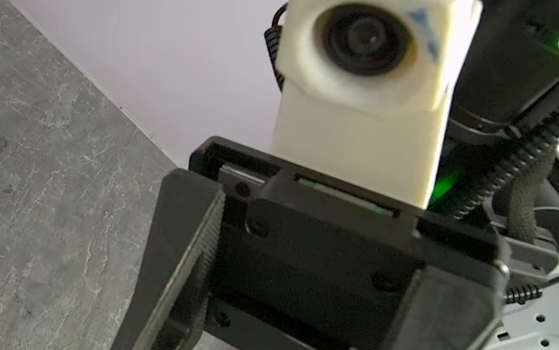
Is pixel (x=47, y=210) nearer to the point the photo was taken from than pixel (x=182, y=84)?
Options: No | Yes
Yes
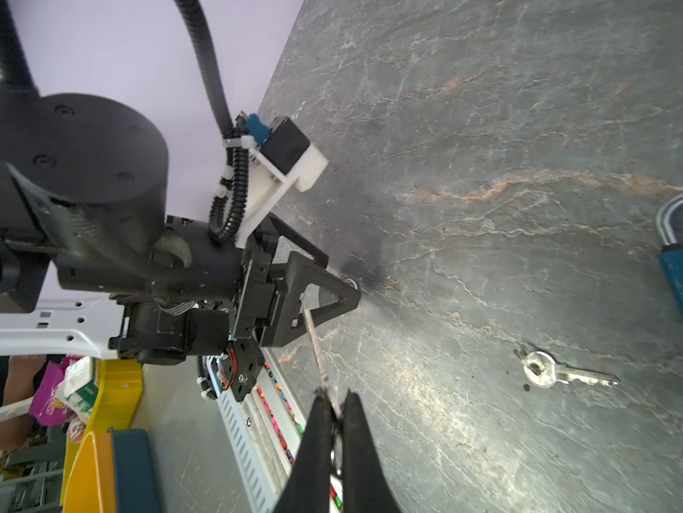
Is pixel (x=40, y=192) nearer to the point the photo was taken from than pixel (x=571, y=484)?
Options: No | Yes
Yes
